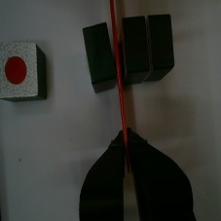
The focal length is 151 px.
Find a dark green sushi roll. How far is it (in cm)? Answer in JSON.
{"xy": [161, 45], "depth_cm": 11.9}
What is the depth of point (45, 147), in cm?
15.1
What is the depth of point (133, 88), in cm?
15.3
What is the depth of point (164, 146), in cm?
15.9
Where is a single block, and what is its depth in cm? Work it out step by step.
Pixel: (95, 56)
Edge pixels: (88, 59), (112, 55)
Span in pixels = √((112 − 88)² + (59 − 55)²) = 24 px
Physical span ≈ 1.9 cm
Distance = focal length × physical span / span in pixels = 151 × 1.9 / 24 = 12.0 cm
